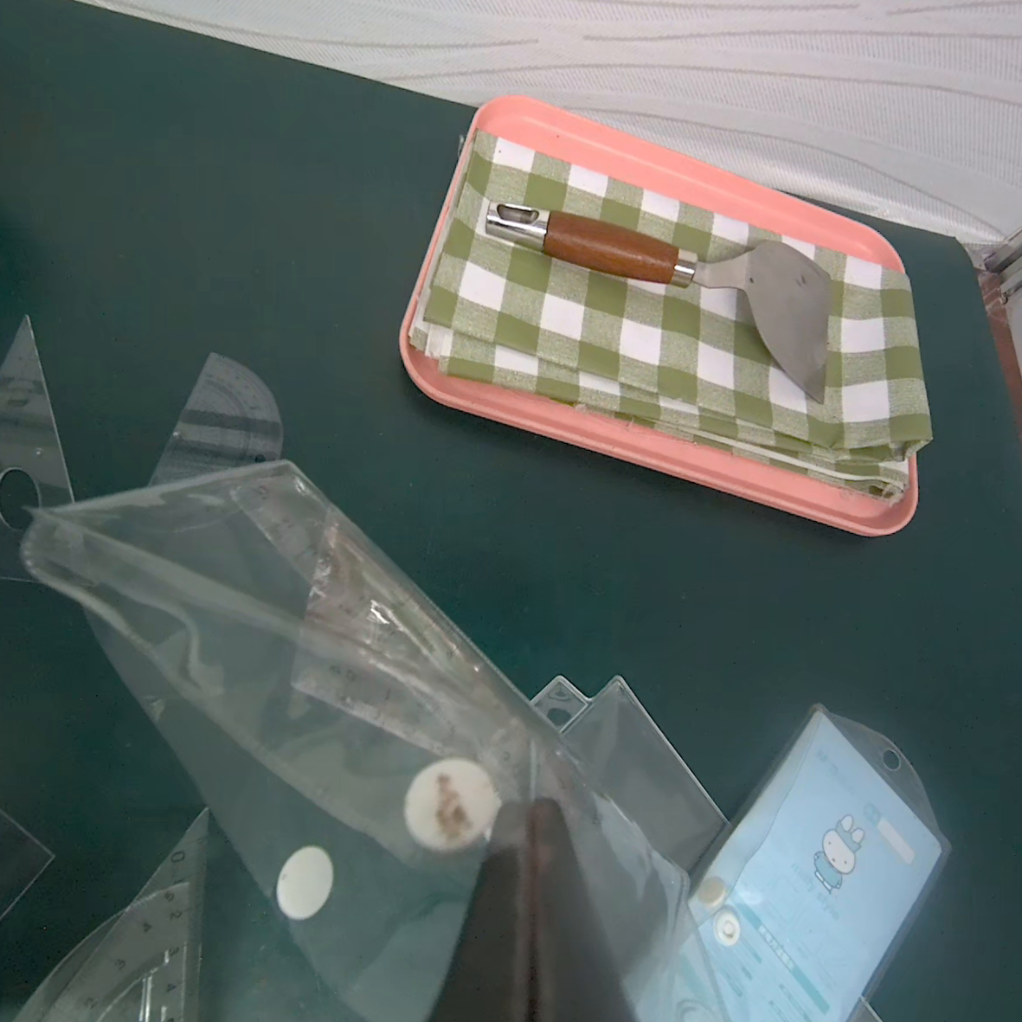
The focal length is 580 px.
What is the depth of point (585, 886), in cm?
7.6
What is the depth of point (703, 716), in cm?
29.0
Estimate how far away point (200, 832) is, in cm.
22.9
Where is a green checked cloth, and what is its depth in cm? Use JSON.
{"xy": [653, 355], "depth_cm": 34.7}
